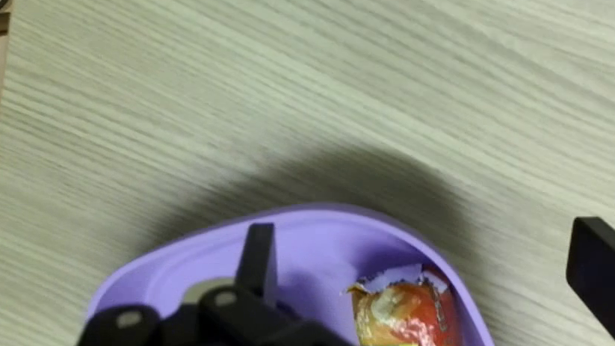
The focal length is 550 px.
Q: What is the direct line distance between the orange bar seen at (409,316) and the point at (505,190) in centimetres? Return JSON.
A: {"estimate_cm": 6.3}
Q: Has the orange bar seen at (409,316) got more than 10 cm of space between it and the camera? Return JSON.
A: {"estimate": true}
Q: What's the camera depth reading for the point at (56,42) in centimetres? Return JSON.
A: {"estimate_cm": 23.5}
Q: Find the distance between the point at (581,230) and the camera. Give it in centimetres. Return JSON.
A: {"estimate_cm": 14.9}
